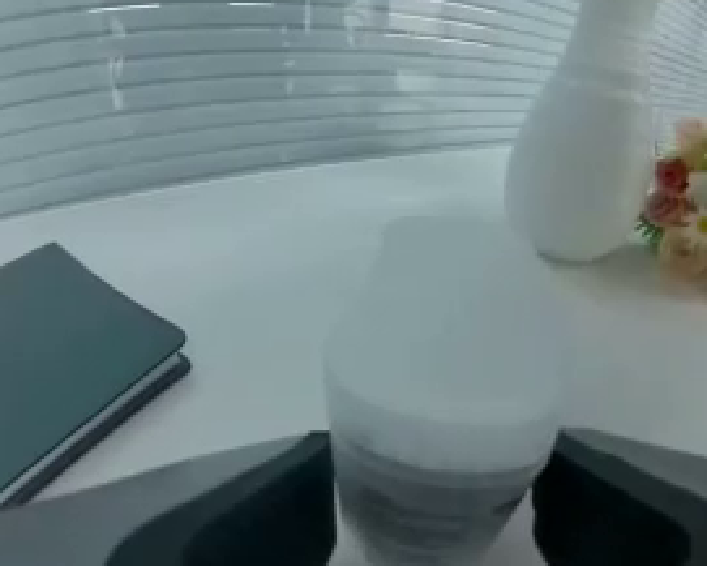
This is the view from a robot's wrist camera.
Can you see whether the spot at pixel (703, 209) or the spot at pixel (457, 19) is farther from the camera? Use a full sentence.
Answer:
As for the spot at pixel (703, 209) and the spot at pixel (457, 19), the farther away is the spot at pixel (457, 19).
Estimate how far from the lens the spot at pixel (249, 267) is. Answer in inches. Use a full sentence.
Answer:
By my estimate, the spot at pixel (249, 267) is 9.5 inches from the camera.
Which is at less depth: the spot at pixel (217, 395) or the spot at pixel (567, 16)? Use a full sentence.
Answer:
In the depth comparison of the spot at pixel (217, 395) and the spot at pixel (567, 16), the closer one is the spot at pixel (217, 395).
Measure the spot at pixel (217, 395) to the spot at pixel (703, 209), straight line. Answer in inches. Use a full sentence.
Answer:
The spot at pixel (703, 209) lies at a distance from the spot at pixel (217, 395) of about 12.0 inches.
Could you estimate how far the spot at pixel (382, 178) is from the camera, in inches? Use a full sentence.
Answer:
From where the picture was taken, the spot at pixel (382, 178) is about 14.6 inches away.
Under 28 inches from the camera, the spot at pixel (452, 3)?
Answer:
Yes.
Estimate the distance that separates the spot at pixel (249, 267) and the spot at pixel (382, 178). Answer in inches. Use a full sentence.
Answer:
The segment joining the spot at pixel (249, 267) and the spot at pixel (382, 178) has a length of 7.2 inches.
